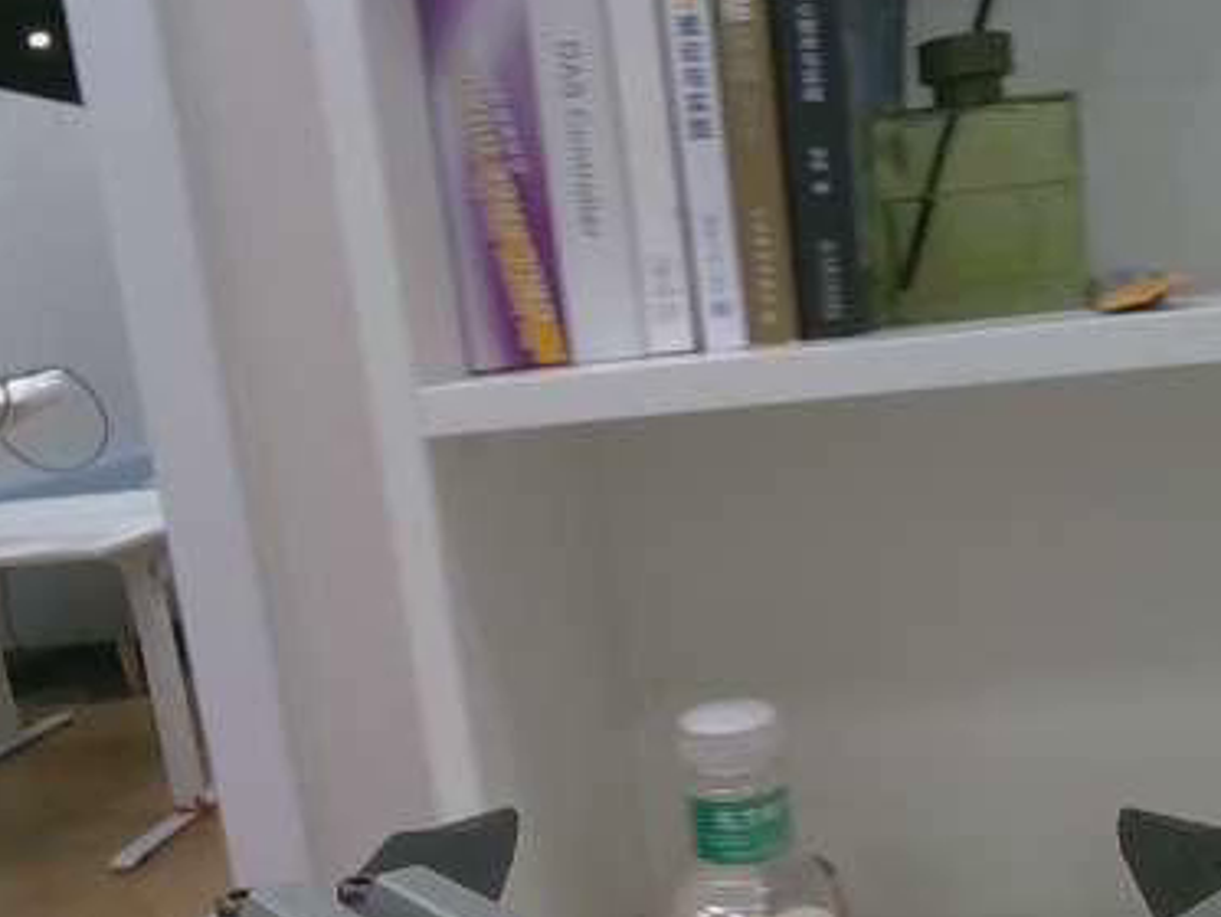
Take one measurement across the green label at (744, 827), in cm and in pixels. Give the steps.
True size ≈ 3.8 cm
Edges: (696, 832), (790, 824)
Size in the image = √((790 − 696)² + (832 − 824)²) = 94 px
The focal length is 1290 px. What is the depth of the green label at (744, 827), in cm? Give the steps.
Depth = focal length × true size ÷ size in the image = 1290 × 3.8 ÷ 94 = 52.1 cm
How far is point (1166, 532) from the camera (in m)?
0.685
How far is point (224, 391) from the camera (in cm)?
73.2
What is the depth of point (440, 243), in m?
0.506
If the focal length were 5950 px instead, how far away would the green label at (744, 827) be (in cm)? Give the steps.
Depth = focal length × true size ÷ size in the image = 5950 × 3.8 ÷ 94 = 240.5 cm
